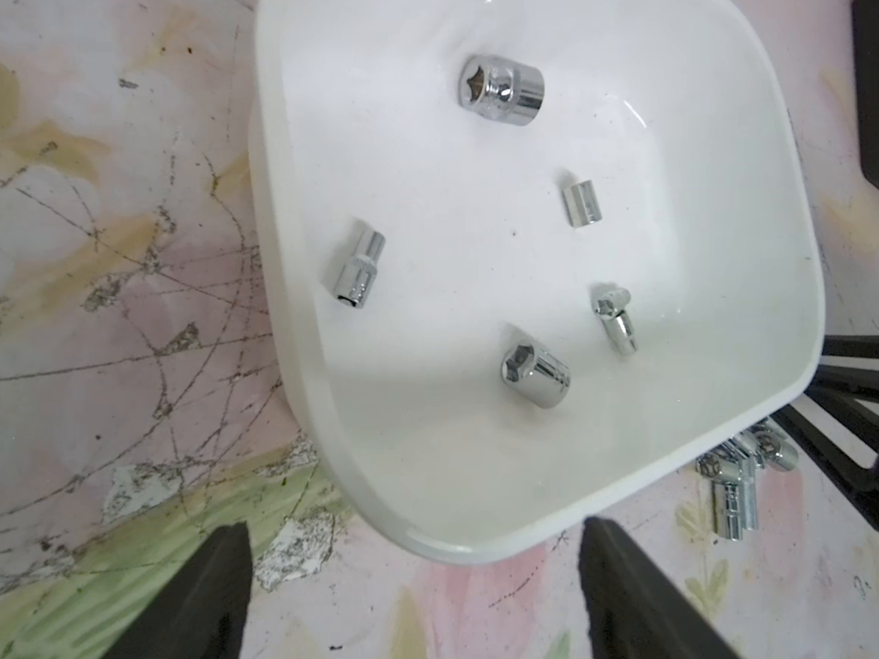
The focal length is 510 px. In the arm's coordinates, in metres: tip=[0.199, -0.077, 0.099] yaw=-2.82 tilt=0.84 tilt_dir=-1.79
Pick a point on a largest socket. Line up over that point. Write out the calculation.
Largest socket: pixel (500, 92)
Where the gripper would land: (377, 531)
Offset right in the image ≈ 0.075 m
Offset up in the image ≈ 0.142 m
Image right, in the arm's axes = (cos(yaw), sin(yaw)) = (cos(-2.82), sin(-2.82)) = (-0.949, -0.316)
Image up, in the arm's axes = (-sin(yaw), cos(yaw)) = (0.316, -0.949)
Move = offset right * image right + offset up * image up = 0.075 * (-0.949, -0.316) + 0.142 * (0.316, -0.949) = (-0.026, -0.158) m
Target = tip + move = (0.199, -0.077) + (-0.026, -0.158) = (0.173, -0.235) m
Distance to move = sqrt((-0.026)^2 + (-0.158)^2) = 0.160 m
Lined up already (within 0.02 m)? 0.160 >= 0.02, so no
